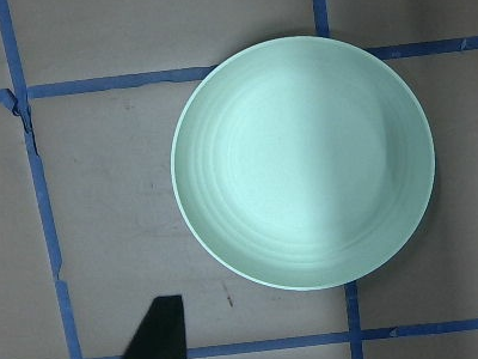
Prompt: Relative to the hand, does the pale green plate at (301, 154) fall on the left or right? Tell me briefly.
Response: Pretty sure it's left.

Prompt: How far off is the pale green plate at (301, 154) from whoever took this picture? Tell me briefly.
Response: Approximately 443 mm.

